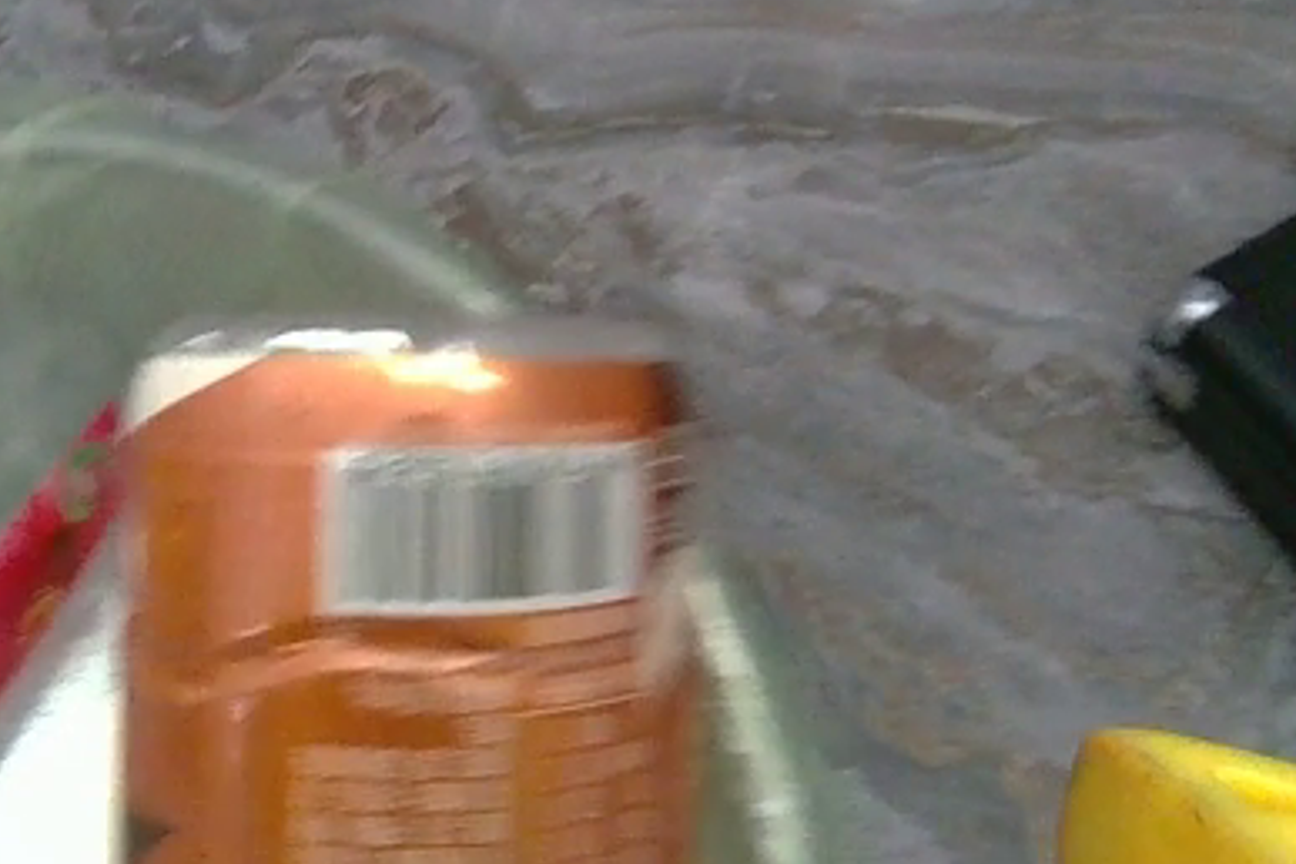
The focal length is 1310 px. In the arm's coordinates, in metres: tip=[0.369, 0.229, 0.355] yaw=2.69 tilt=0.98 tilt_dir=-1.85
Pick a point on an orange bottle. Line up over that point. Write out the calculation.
Orange bottle: at (410, 674)
Where the gripper would land: (590, 858)
Offset right in the image ~ -0.013 m
Offset up in the image ~ 0.015 m
Image right, in the arm's axes = (cos(yaw), sin(yaw)) = (cos(2.69), sin(2.69)) = (-0.900, 0.436)
Image up, in the arm's axes = (-sin(yaw), cos(yaw)) = (-0.436, -0.900)
Move = offset right * image right + offset up * image up = -0.013 * (-0.900, 0.436) + 0.015 * (-0.436, -0.900) = (0.005, -0.019) m
New position = tip + move = (0.369, 0.229) + (0.005, -0.019) = (0.374, 0.210) m
Distance to move = sqrt(0.005**2 + (-0.019)**2) = 0.01965 m
Already lined up (within 0.02 m)? 0.01965 < 0.02, so yes
